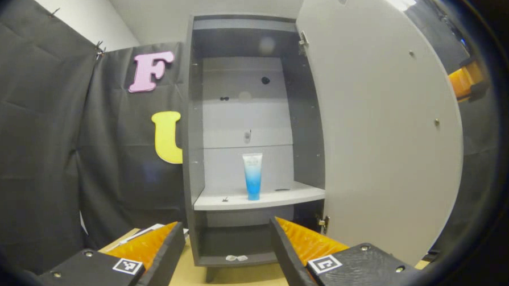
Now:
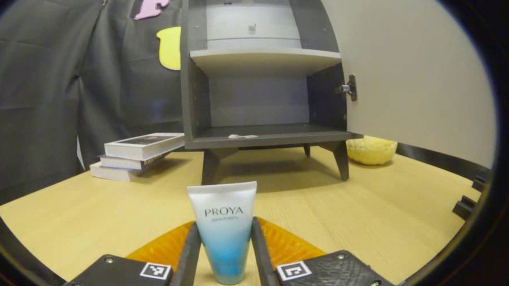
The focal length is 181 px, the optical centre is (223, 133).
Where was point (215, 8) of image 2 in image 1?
[212, 105]
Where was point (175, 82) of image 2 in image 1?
[173, 176]
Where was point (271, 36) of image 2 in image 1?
[266, 144]
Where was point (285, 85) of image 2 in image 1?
hidden
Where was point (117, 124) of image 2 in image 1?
[118, 205]
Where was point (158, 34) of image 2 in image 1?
[153, 117]
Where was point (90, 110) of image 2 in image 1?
[89, 187]
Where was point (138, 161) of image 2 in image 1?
hidden
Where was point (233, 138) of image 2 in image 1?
[229, 260]
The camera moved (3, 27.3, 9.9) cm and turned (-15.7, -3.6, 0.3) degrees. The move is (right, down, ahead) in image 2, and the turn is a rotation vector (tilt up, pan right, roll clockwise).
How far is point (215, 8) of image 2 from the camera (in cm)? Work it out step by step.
Same point in image 1: (212, 105)
Lens distortion: too large to triangulate
Estimated depth ≈ 60.2 cm
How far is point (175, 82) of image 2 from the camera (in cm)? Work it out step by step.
Same point in image 1: (173, 176)
Lens distortion: too large to triangulate
Estimated depth ≈ 85.5 cm
